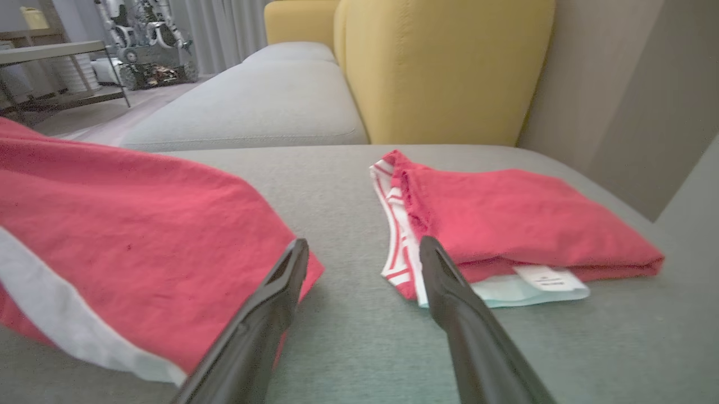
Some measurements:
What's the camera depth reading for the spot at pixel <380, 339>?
6.9 inches

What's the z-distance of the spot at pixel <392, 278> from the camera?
8.1 inches

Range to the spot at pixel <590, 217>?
9.3 inches

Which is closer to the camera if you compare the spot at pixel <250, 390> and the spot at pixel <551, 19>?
the spot at pixel <250, 390>

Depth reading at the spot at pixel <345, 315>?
7.4 inches

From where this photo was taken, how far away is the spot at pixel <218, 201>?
6.9 inches

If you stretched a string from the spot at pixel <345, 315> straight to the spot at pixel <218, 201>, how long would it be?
4.4 inches

